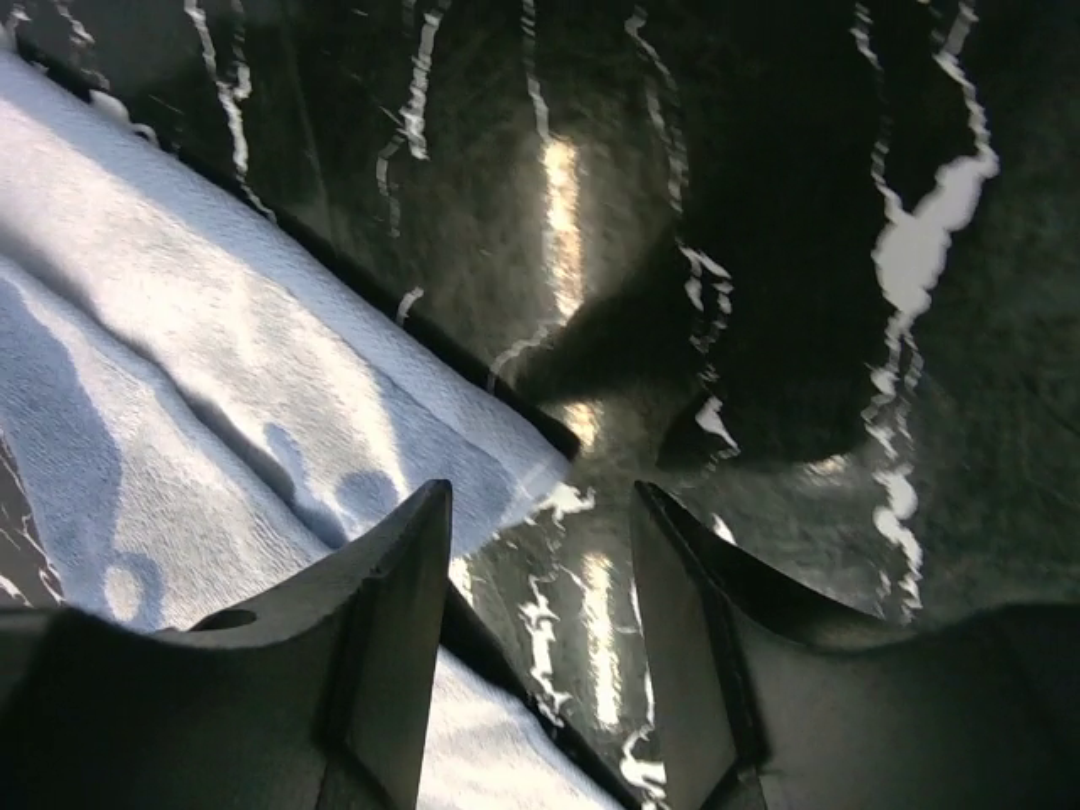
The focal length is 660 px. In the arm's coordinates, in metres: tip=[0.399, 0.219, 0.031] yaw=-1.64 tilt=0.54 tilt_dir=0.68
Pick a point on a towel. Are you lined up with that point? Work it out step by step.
Towel: at (215, 414)
Going straight down, the gripper lands at: (568, 456)
Error right in the image: about -0.112 m
Error up in the image: about -0.006 m, after correcting for the viewing angle (in raw pixels, the point is above the landing spot)
Image right, in the arm's axes = (cos(yaw), sin(yaw)) = (cos(-1.64), sin(-1.64)) = (-0.069, -0.998)
Image up, in the arm's axes = (-sin(yaw), cos(yaw)) = (0.998, -0.069)
Move = error right * image right + error up * image up = -0.112 * (-0.069, -0.998) + (-0.006) * (0.998, -0.069) = (0.002, 0.112) m
Goal = tip + move = (0.399, 0.219) + (0.002, 0.112) = (0.401, 0.331) m
Length of the move = sqrt(0.002^2 + 0.112^2) = 0.112 m
Lined up (within 0.02 m)? 0.112 >= 0.02, so no
